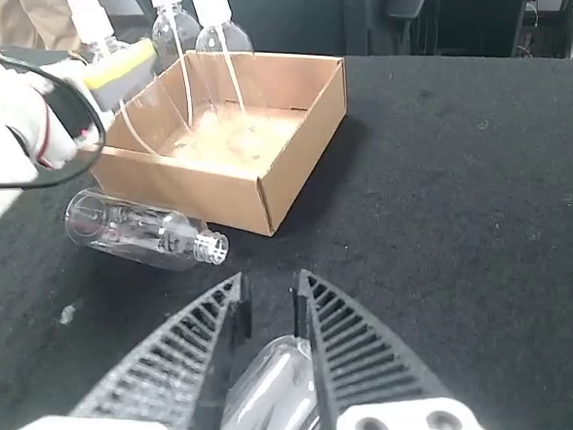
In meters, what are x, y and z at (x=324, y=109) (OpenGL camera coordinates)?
(0.027, 0.074, -0.309)

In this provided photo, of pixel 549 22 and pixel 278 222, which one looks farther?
pixel 549 22

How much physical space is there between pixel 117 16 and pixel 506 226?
247.2 centimetres

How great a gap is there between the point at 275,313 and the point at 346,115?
185mm

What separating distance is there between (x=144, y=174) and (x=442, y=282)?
196 millimetres

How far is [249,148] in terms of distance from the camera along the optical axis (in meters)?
0.344

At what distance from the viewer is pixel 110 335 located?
0.812 ft

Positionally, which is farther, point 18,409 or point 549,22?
point 549,22

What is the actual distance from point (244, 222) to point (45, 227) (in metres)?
0.154

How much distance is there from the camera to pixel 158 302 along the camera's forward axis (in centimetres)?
25.8

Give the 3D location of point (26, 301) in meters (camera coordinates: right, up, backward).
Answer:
(-0.161, -0.054, -0.276)

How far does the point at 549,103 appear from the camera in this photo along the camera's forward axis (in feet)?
1.055

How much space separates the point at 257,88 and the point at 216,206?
0.107 metres

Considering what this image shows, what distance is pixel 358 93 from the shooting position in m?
0.375

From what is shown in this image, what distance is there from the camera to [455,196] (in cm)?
27.5

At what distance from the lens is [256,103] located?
1.136 feet

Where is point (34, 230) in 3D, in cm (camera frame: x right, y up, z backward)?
(-18.2, -1.1, -32.3)

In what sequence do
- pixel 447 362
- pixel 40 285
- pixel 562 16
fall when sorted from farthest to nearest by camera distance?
pixel 562 16 > pixel 40 285 > pixel 447 362

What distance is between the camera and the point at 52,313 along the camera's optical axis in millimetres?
266

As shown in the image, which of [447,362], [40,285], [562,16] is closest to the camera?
[447,362]

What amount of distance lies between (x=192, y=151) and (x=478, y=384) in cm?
26.0

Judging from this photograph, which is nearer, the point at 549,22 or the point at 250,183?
the point at 250,183

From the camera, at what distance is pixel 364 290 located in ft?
0.786
